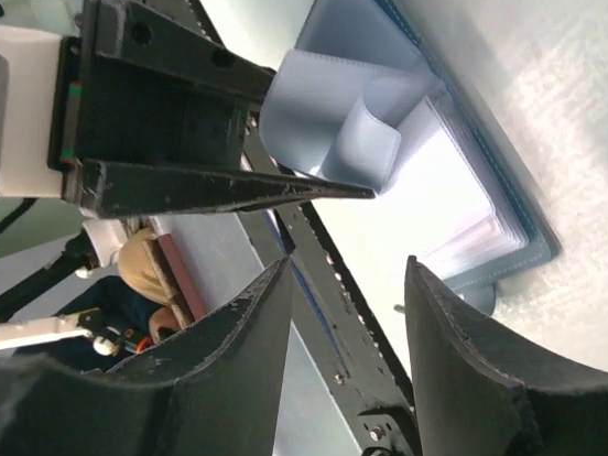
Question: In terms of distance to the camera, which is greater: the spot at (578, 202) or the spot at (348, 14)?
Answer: the spot at (348, 14)

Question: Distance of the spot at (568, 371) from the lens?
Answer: roughly 2.5 inches

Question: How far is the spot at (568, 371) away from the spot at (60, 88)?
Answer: roughly 7.1 inches

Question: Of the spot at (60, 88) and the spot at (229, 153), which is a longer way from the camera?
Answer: the spot at (229, 153)

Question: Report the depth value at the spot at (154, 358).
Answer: roughly 3.1 inches

